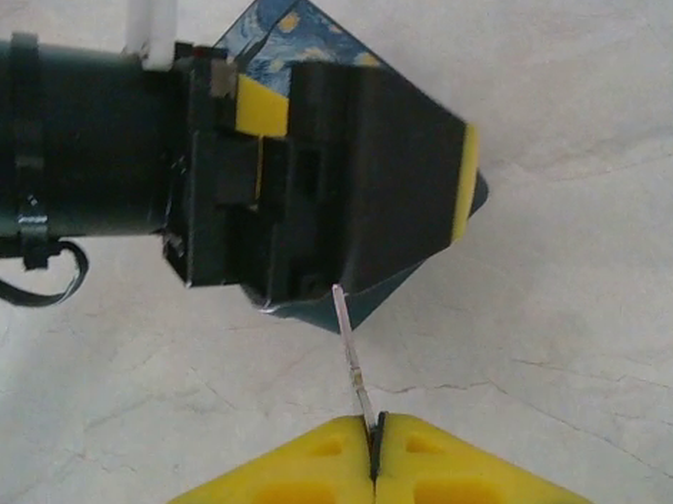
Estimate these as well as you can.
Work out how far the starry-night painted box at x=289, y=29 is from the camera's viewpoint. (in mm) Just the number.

322

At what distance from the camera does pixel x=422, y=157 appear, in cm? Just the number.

14.8

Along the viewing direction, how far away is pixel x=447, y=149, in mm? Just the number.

153

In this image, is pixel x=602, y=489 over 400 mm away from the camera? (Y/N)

N.

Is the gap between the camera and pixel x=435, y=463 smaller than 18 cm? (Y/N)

Y.

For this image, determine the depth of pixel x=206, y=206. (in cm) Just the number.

14.6

